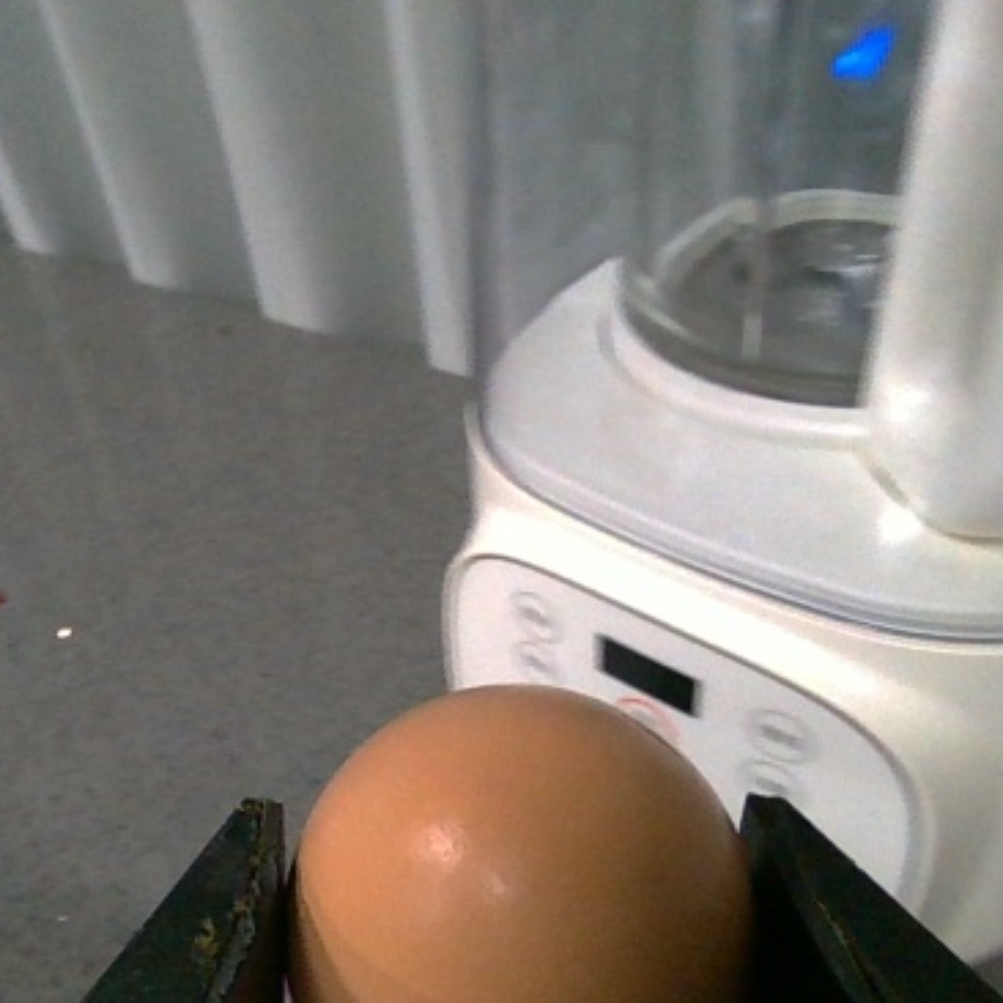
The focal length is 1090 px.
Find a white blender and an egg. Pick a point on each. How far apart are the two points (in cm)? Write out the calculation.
White blender: at (875, 387), depth: about 24.8 cm
Egg: at (522, 900), depth: about 8.2 cm
Offset in the image plane: about 12.1 cm
Depth offset = 24.8 - 8.2 = 16.6 cm
Distance = sqrt(offset in the image plane^2 + depth offset^2) = sqrt(12.1^2 + 16.6^2) = 20.5 cm
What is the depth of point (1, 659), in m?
0.517
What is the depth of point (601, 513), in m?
0.272
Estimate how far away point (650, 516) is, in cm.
26.2
